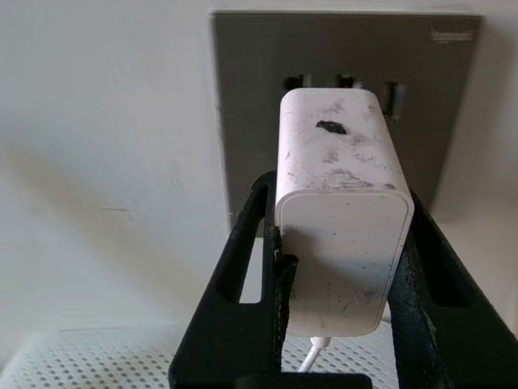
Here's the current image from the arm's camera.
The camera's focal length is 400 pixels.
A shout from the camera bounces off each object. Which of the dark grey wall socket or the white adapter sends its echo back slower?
the dark grey wall socket
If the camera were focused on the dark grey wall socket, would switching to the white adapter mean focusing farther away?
no
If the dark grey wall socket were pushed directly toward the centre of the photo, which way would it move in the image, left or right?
left
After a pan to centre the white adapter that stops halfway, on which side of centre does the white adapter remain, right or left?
right
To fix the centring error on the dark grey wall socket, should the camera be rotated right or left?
right
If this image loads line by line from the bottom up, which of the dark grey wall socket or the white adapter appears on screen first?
the white adapter
